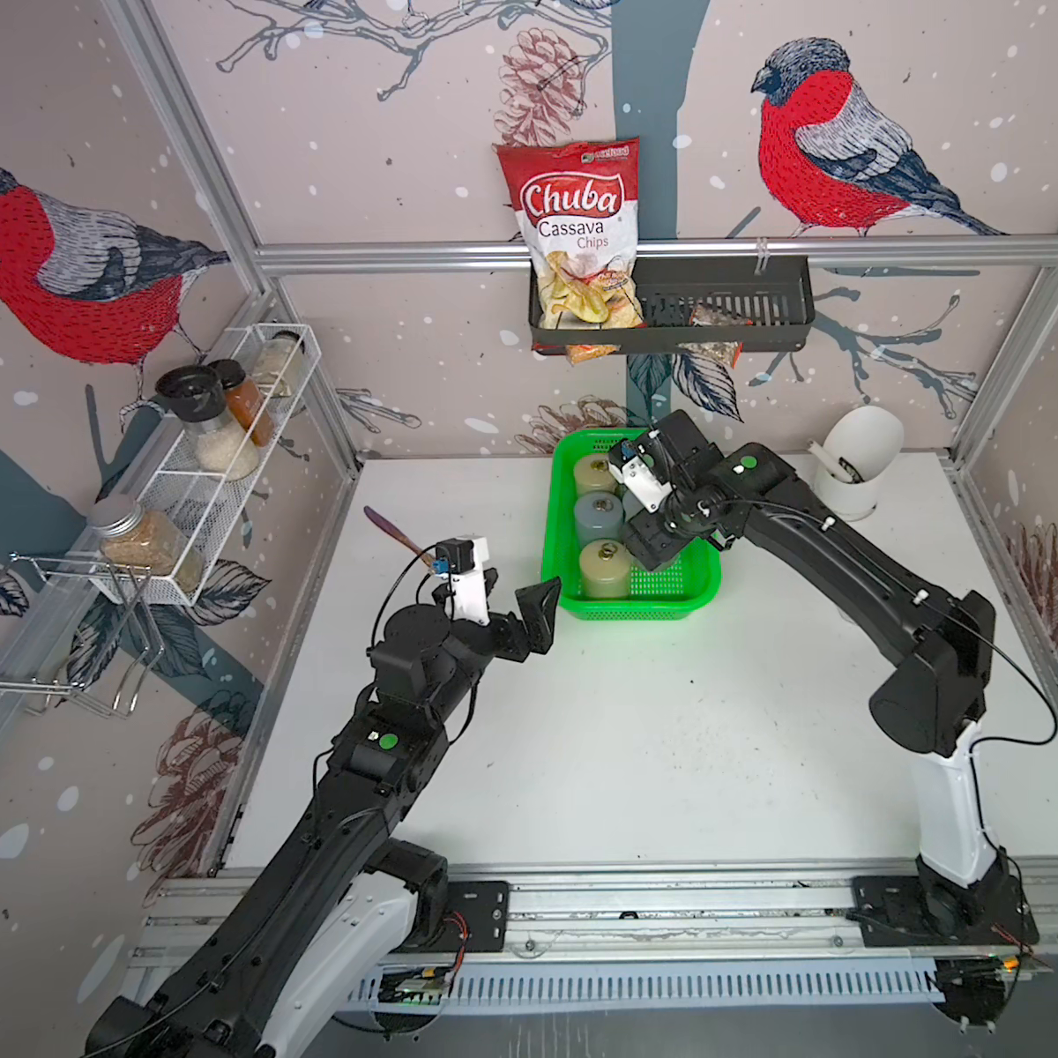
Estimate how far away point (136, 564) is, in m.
0.614
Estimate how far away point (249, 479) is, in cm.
77.7
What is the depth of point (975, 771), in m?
0.578
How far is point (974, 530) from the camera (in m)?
1.135
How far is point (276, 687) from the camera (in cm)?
98.9
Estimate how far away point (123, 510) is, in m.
0.598
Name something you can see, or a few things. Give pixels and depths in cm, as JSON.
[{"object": "white wire spice rack", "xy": [53, 626], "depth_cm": 59.0}, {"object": "pale spice jar back", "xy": [279, 360], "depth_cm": 87.3}, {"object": "small snack packet", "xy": [729, 353], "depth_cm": 91.0}, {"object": "orange spice jar", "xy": [243, 399], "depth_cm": 76.5}, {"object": "black lid spice jar", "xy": [193, 395], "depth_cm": 69.0}, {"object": "Chuba cassava chips bag", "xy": [577, 201], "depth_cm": 82.5}]
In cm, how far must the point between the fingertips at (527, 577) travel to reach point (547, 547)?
21.9
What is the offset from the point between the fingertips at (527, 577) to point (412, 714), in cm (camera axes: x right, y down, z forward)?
-7.7, 10.4, -18.1
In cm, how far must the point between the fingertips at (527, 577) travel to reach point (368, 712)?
23.3
